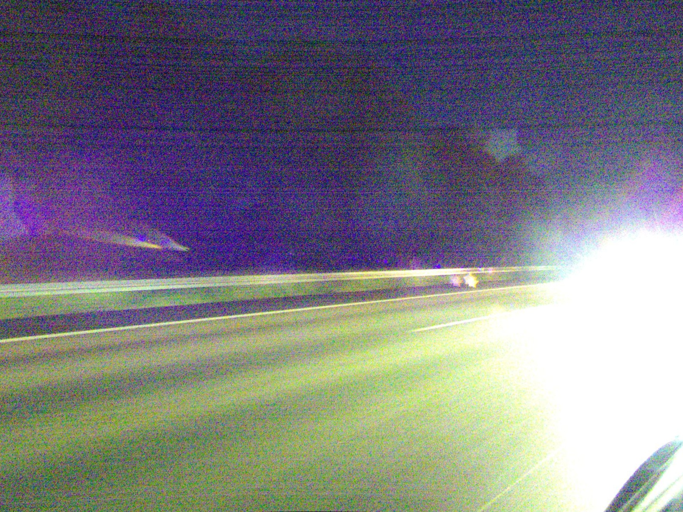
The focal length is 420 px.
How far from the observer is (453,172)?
99.7 feet

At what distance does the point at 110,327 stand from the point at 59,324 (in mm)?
1267

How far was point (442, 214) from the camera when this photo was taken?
115 ft

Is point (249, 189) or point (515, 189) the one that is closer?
point (249, 189)

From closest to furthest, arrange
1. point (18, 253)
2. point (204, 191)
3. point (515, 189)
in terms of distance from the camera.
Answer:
point (18, 253) → point (204, 191) → point (515, 189)

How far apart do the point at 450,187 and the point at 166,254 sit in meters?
20.1

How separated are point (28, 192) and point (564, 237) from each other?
71427mm

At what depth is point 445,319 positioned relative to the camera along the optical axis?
387 inches

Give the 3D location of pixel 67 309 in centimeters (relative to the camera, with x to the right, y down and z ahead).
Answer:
(-697, 131, 1040)

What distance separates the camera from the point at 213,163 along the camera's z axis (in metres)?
18.3

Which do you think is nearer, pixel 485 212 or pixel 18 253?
pixel 18 253

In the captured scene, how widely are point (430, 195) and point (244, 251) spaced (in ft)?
40.2

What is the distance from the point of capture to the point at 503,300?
14.2 metres

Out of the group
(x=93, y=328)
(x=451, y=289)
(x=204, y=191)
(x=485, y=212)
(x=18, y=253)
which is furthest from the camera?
(x=485, y=212)

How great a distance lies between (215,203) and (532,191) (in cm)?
3012

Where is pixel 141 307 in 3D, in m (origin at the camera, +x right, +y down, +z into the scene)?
(-5.47, 1.37, 11.31)

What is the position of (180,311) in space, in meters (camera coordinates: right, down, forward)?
(-4.12, 1.37, 10.65)

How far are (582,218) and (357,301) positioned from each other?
69.8 meters

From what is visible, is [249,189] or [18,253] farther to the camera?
[249,189]

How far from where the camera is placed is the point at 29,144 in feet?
46.9

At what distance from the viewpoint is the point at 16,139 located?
1455 centimetres

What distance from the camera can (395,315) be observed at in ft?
34.1

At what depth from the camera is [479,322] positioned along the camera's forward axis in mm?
9548
